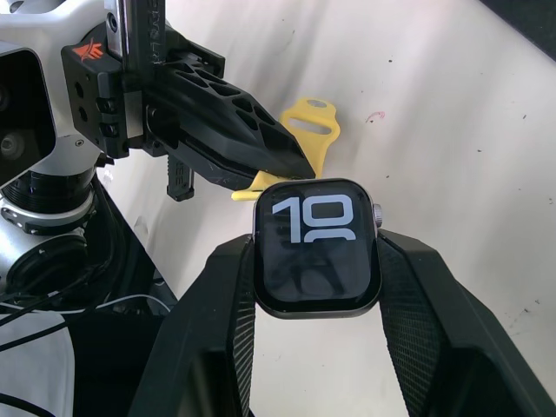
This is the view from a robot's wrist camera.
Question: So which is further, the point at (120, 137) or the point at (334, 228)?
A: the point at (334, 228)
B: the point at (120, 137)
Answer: B

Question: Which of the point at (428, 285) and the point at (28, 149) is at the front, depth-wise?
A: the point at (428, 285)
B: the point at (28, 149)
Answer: A

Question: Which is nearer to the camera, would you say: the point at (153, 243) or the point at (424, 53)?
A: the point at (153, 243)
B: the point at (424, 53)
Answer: B

